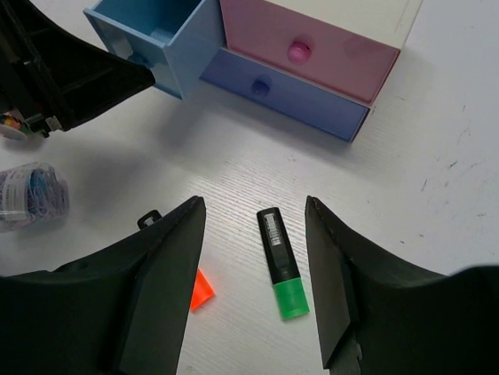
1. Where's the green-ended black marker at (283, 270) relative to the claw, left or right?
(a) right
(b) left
(a)
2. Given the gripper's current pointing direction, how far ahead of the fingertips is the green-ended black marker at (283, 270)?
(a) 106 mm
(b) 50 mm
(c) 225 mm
(b)
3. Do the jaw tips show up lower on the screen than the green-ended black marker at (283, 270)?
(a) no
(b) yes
(a)
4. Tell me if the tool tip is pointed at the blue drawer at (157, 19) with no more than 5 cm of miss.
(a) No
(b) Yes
(a)
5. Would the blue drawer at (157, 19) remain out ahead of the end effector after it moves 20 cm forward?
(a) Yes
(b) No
(a)
